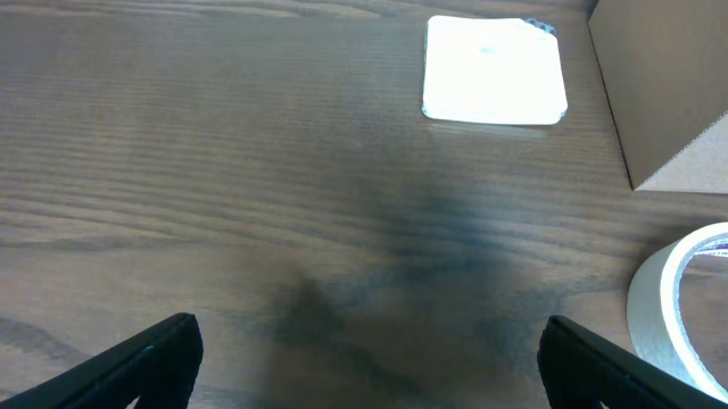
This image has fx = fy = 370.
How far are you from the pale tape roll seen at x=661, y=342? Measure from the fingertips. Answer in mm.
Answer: About 126 mm.
